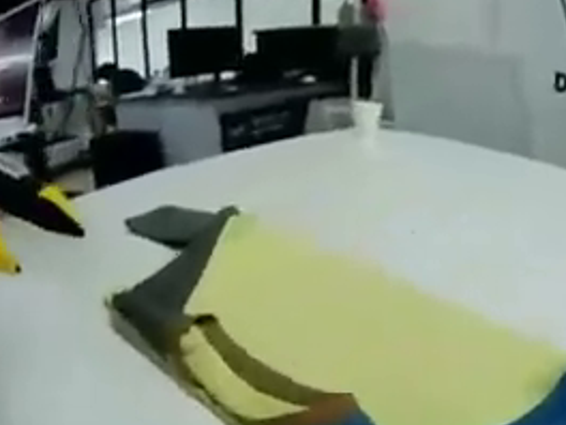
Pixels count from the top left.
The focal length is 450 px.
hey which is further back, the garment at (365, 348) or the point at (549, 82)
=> point at (549, 82)
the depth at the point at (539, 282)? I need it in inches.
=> 15.2
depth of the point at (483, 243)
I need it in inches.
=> 18.6
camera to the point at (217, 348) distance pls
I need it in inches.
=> 10.9
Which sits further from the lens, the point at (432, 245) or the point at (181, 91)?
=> point at (181, 91)
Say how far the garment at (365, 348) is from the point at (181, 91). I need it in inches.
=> 98.4
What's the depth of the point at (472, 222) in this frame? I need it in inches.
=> 20.8
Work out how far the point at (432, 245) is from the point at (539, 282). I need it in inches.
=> 4.8
